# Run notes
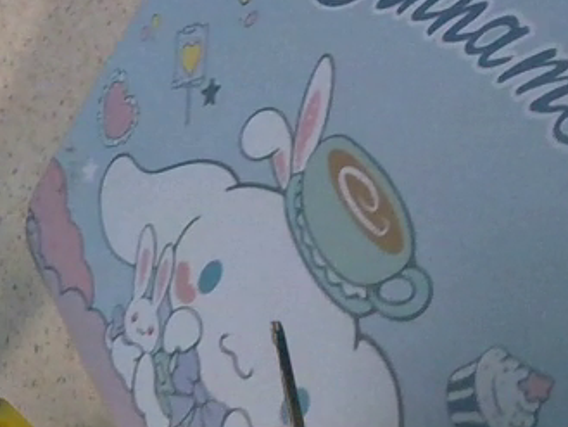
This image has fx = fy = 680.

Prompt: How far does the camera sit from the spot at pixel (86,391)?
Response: 290 millimeters

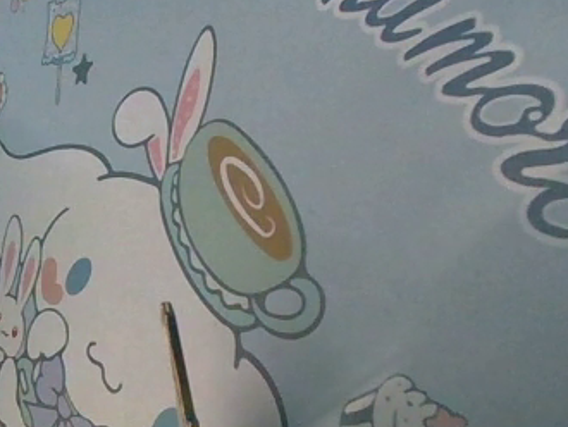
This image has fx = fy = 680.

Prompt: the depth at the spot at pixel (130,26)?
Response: 123 millimeters

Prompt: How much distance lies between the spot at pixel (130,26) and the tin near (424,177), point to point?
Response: 65 millimeters

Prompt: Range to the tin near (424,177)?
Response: 87 millimeters

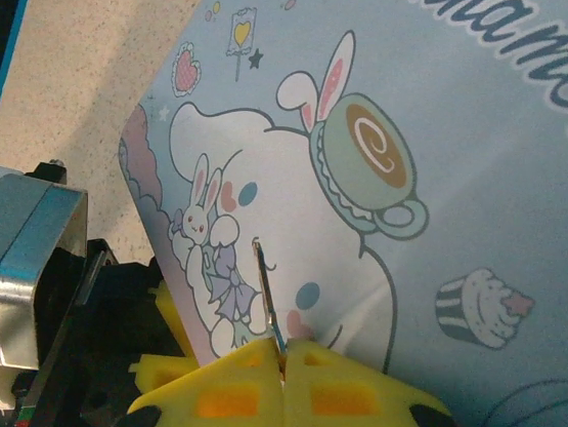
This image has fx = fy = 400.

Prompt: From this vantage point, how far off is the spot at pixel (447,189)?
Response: 74 millimeters

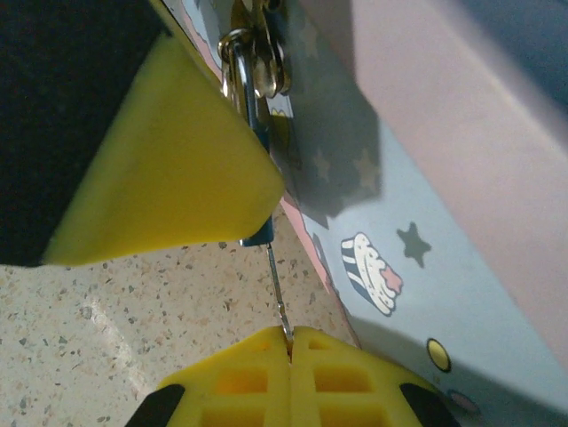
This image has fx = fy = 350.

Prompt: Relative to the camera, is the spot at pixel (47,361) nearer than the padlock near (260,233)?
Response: no

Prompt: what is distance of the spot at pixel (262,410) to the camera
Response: 57 millimeters

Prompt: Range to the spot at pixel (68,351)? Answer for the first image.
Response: 303 millimeters

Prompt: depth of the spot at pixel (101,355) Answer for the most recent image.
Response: 135 millimeters

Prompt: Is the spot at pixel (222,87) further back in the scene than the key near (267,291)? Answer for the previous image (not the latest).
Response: yes

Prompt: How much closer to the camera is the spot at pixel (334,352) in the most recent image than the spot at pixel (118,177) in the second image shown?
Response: 44 millimeters

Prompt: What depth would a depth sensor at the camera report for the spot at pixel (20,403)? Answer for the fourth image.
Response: 133 millimeters

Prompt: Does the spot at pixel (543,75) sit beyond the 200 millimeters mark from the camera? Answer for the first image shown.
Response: no

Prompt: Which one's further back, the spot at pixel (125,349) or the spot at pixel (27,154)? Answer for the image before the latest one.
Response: the spot at pixel (27,154)

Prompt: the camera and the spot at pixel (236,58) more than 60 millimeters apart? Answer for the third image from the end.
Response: yes

